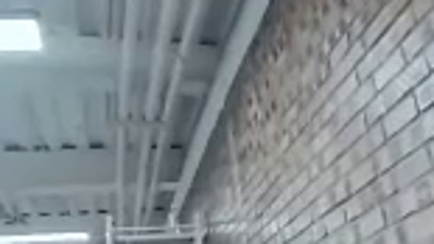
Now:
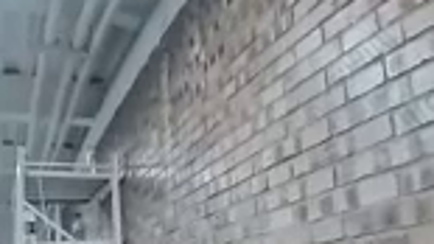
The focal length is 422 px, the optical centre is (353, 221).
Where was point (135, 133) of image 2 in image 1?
[212, 192]
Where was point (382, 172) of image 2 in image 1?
[426, 206]
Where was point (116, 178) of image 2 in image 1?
[199, 236]
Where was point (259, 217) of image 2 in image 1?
out of view
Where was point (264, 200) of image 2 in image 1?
out of view
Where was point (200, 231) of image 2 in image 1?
out of view
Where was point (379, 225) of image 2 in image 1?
out of view
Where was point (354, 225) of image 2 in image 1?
out of view
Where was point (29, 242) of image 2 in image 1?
out of view
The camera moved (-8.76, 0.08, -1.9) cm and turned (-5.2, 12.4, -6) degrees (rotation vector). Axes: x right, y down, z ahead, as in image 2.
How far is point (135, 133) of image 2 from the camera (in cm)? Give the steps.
In image 1: (212, 192)
Lens distortion: too large to triangulate
Estimated depth ≈ 224.1 cm
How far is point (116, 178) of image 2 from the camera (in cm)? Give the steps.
In image 1: (199, 236)
Lens distortion: too large to triangulate
Estimated depth ≈ 248.5 cm
